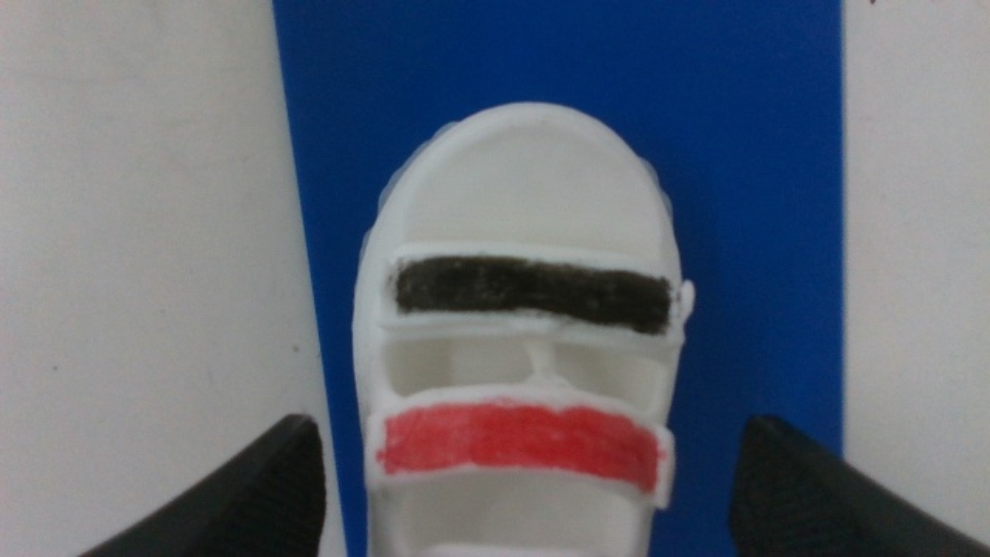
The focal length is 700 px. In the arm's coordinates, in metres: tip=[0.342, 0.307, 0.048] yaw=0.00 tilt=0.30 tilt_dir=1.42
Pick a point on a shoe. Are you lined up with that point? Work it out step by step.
Shoe: pixel (534, 471)
Where the gripper would land: (534, 463)
Gap right in the picture ~ -0.001 m
Gap up in the picture ~ 0.004 m
Picture right, in the arm's axes = (cos(yaw), sin(yaw)) = (cos(0.00), sin(0.00)) = (1.000, 0.000)
Picture up, in the arm's axes = (-sin(yaw), cos(yaw)) = (0.000, 1.000)
Move = gap right * picture right + gap up * picture up = -0.001 * (1.000, 0.000) + 0.004 * (0.000, 1.000) = (-0.001, 0.004) m
Goal = tip + move = (0.342, 0.307) + (-0.001, 0.004) = (0.341, 0.311) m
Length of the move = sqrt((-0.001)**2 + 0.004**2) = 0.004 m
Lined up (within 0.02 m)? 0.004 < 0.02, so yes
